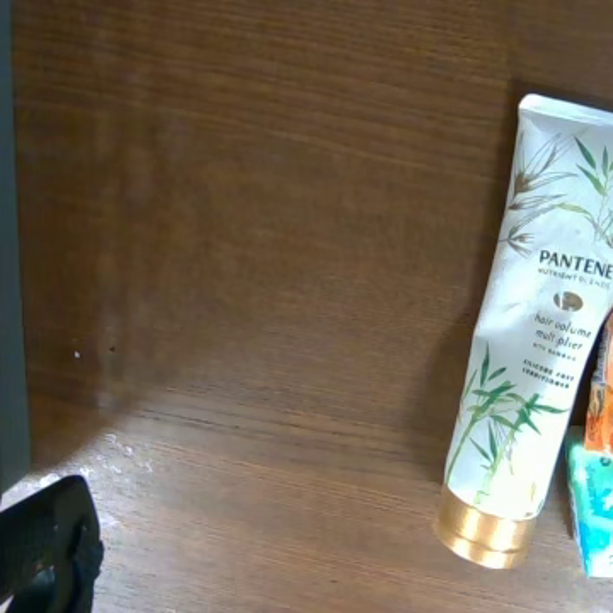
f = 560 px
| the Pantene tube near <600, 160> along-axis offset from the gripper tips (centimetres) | 16.7 |
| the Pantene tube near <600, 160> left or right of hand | right |
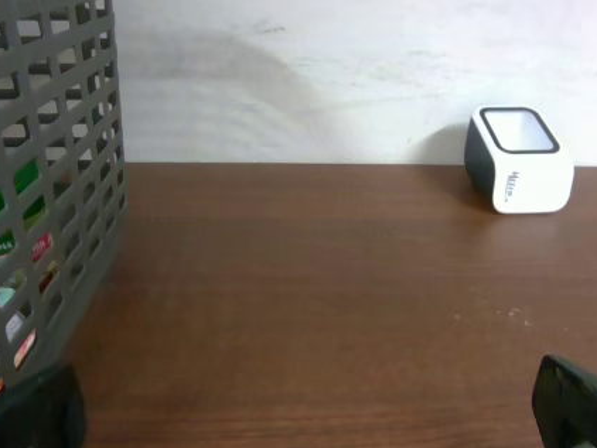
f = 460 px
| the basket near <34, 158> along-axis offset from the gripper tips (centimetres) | 17.8 |
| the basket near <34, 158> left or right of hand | left |
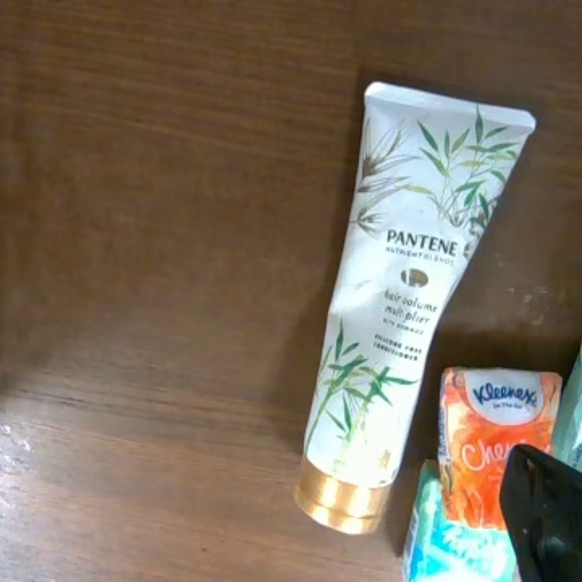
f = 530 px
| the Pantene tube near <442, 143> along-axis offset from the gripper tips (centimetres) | 16.9 |
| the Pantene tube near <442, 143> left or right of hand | right |
